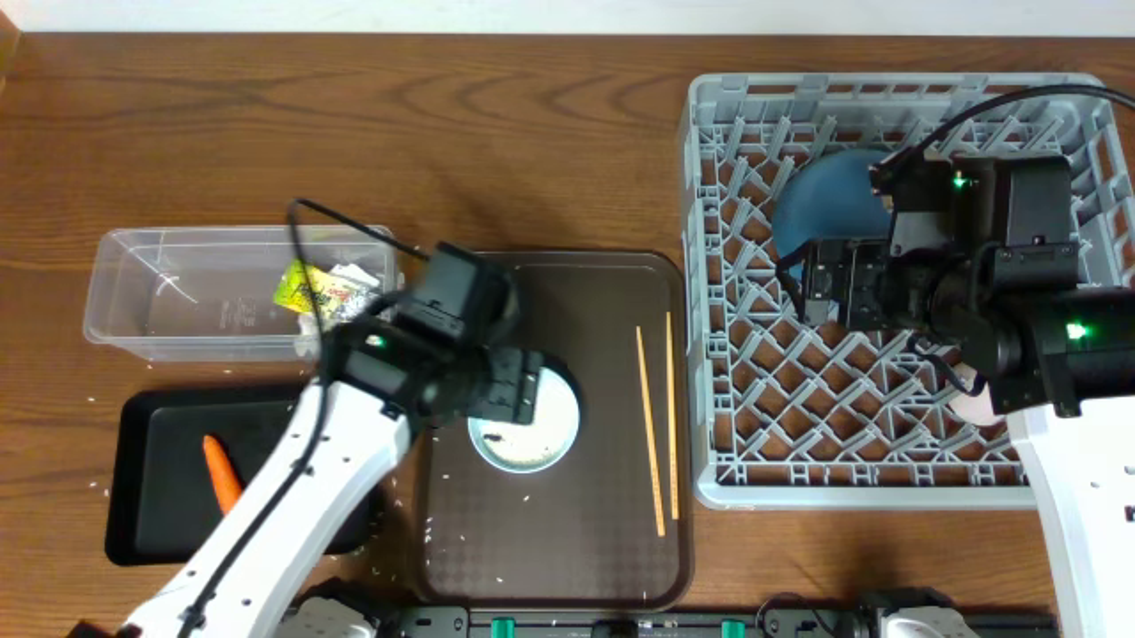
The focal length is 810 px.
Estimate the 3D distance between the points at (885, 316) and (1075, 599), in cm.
22.9
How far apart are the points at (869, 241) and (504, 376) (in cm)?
30.8
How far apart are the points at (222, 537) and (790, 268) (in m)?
0.460
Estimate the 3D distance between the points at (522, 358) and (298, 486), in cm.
25.7
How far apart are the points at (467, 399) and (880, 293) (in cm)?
32.3
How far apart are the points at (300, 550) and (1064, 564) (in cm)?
41.1
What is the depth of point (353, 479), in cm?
48.3
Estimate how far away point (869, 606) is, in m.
0.696
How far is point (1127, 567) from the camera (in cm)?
39.6
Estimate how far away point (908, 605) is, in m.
0.693
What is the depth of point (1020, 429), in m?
0.443
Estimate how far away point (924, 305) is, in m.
0.541
